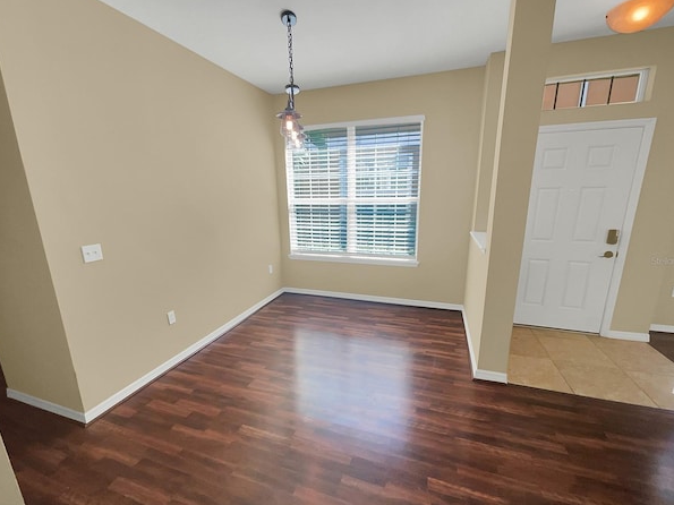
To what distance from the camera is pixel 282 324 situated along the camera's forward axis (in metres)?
3.34

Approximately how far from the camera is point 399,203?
12.1ft

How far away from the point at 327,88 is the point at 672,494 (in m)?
4.27

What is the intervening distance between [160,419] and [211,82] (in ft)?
9.59

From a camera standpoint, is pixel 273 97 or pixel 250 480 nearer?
pixel 250 480

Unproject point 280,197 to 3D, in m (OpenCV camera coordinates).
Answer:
(-0.80, -0.77, 4.10)

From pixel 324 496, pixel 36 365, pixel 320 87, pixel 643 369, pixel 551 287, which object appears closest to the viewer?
pixel 324 496

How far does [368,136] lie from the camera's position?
11.9 feet

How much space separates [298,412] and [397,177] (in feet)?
9.26

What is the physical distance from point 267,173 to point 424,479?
350 cm

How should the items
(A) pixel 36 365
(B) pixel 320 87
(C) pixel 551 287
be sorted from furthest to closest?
(B) pixel 320 87 → (C) pixel 551 287 → (A) pixel 36 365

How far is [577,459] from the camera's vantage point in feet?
5.30

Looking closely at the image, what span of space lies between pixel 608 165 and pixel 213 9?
3529 mm

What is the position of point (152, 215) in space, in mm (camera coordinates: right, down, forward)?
(-1472, -290, 2290)

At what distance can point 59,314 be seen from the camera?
69.0 inches

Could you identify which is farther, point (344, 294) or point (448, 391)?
point (344, 294)

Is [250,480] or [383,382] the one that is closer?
[250,480]

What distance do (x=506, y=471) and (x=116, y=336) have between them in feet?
8.67

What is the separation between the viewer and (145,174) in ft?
7.29

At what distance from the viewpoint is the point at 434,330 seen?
3160 mm

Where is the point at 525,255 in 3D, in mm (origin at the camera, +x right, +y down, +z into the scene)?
(1971, 35, 3069)

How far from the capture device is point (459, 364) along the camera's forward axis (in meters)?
2.53

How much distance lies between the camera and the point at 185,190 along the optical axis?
2577 millimetres
